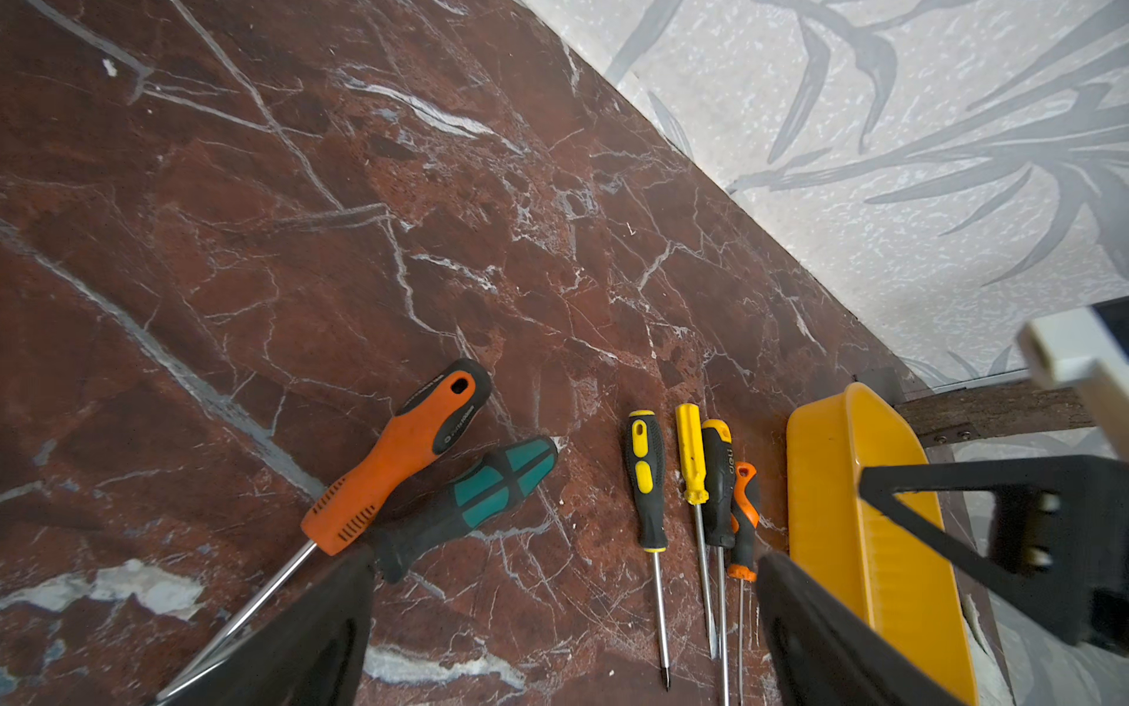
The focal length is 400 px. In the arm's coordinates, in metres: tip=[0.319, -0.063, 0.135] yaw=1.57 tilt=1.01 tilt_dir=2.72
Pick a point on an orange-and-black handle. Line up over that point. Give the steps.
Orange-and-black handle: at (437, 413)
Spot straight below the gripper: (420, 557)
Offset right in the image: about -0.009 m (measured parallel to the ground, though from here the point appears right of the landing spot)
Offset up in the image: about 0.058 m
Image right, in the arm's axes = (cos(yaw), sin(yaw)) = (cos(1.57), sin(1.57)) = (0.001, 1.000)
Image up, in the arm's axes = (-sin(yaw), cos(yaw)) = (-1.000, 0.001)
Move = offset right * image right + offset up * image up = -0.009 * (0.001, 1.000) + 0.058 * (-1.000, 0.001) = (-0.058, -0.009) m
Goal = tip + move = (0.319, -0.063) + (-0.058, -0.009) = (0.261, -0.072) m
Distance to move = sqrt((-0.058)^2 + (-0.009)^2) = 0.059 m
Lined up before moving (within 0.02 m)? 0.059 >= 0.02, so no
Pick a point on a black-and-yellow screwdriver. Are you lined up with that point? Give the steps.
Black-and-yellow screwdriver: at (644, 459)
Spot straight below the gripper: (420, 557)
Offset right in the image: about 0.131 m
Offset up in the image: about 0.052 m
Image right, in the arm's axes = (cos(yaw), sin(yaw)) = (cos(1.57), sin(1.57)) = (0.001, 1.000)
Image up, in the arm's axes = (-sin(yaw), cos(yaw)) = (-1.000, 0.001)
Move = offset right * image right + offset up * image up = 0.131 * (0.001, 1.000) + 0.052 * (-1.000, 0.001) = (-0.052, 0.131) m
Goal = tip + move = (0.319, -0.063) + (-0.052, 0.131) = (0.267, 0.068) m
Distance to move = sqrt((-0.052)^2 + 0.131^2) = 0.141 m
Lined up (within 0.02 m)? 0.141 >= 0.02, so no
